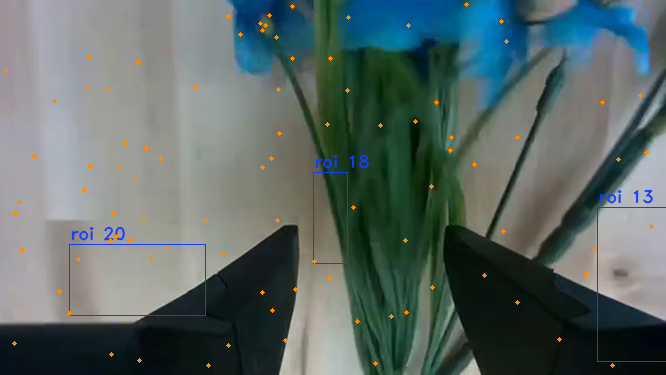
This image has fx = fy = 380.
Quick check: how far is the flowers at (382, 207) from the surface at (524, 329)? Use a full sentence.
The distance of the flowers at (382, 207) from the surface at (524, 329) is about 4.9 cm.
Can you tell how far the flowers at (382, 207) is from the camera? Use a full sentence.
The flowers at (382, 207) sit 10.9 cm from the camera.
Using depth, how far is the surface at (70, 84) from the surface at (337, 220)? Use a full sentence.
A straight line from the surface at (70, 84) to the surface at (337, 220) would be 9.4 cm long.
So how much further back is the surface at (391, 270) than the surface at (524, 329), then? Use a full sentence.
The difference in camera distance, the surface at (391, 270) minus the surface at (524, 329), is 4.2 cm.
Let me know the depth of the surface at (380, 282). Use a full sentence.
Along the camera's viewing axis, the surface at (380, 282) is 11.3 cm out.
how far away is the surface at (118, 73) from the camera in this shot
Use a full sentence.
The distance between the camera and the surface at (118, 73) comes out to 11.9 cm.
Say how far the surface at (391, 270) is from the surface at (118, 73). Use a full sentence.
The distance separating the surface at (391, 270) and the surface at (118, 73) is roughly 10.4 cm.
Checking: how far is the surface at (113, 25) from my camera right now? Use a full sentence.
From the look of it, the surface at (113, 25) is 11.7 cm from the camera.
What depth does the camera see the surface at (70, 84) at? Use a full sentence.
The depth at the surface at (70, 84) is 12.1 cm.
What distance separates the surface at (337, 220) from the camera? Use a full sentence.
The camera is separated from the surface at (337, 220) by 11.4 cm.
